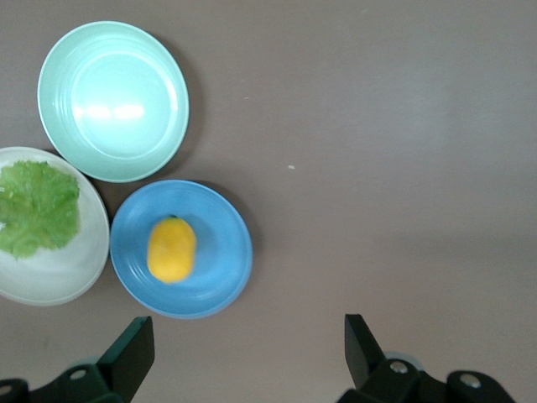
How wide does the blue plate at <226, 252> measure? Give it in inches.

I'd put it at 7.8 in.

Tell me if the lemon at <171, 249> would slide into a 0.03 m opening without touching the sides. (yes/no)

No.

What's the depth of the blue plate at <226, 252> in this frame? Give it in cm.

Depth: 45.3 cm.

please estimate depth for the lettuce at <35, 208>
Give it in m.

Depth: 0.419 m.

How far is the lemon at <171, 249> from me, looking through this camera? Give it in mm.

Looks like 406 mm.

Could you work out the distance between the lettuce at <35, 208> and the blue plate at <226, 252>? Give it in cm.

It's about 25.5 cm.

